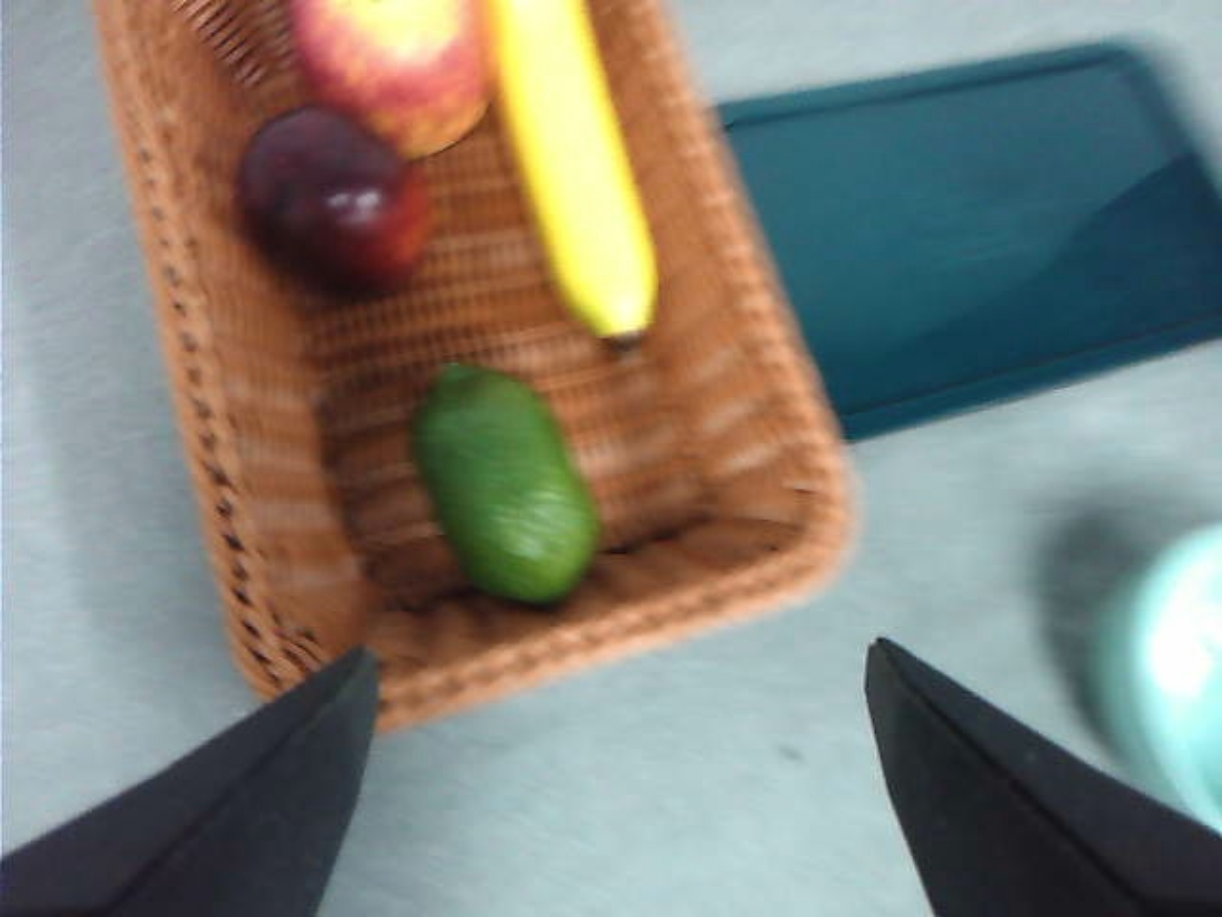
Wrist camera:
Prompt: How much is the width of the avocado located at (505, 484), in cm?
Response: 4.8 centimeters

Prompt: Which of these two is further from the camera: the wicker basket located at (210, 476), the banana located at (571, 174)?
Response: the banana

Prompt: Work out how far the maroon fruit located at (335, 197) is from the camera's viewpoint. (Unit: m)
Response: 0.276 meters

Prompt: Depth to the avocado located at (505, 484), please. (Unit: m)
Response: 0.266 meters

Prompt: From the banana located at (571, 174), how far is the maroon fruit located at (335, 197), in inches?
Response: 3.2 inches

